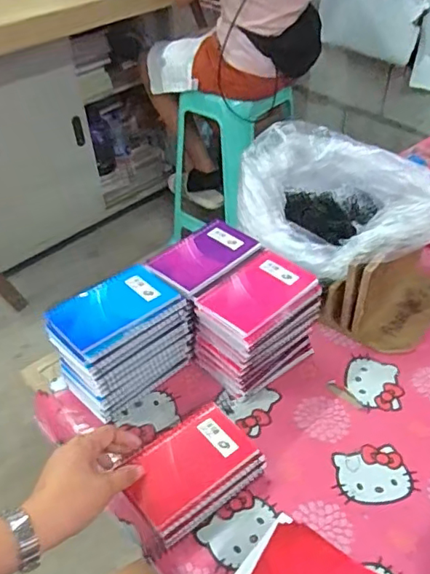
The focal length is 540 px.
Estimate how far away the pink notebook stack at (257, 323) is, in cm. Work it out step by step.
Opposite edges: (200, 365), (317, 278)
Actual size ≈ 18.6 cm
Size in pixels = √((317 - 200)² + (365 - 278)²) = 146 px
Distance = focal length · actual size / size in pixels = 540 · 18.6 / 146 = 68.8 cm
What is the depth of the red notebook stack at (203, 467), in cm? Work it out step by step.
Opposite edges: (140, 514), (243, 430)
Actual size ≈ 14.5 cm
Size in pixels = √((243 - 140)² + (514 - 430)²) = 133 px
Distance = focal length · actual size / size in pixels = 540 · 14.5 / 133 = 58.9 cm
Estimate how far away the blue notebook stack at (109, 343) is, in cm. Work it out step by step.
Opposite edges: (67, 387), (182, 294)
Actual size ≈ 18.1 cm
Size in pixels = √((182 - 67)² + (387 - 294)²) = 148 px
Distance = focal length · actual size / size in pixels = 540 · 18.1 / 148 = 66.0 cm
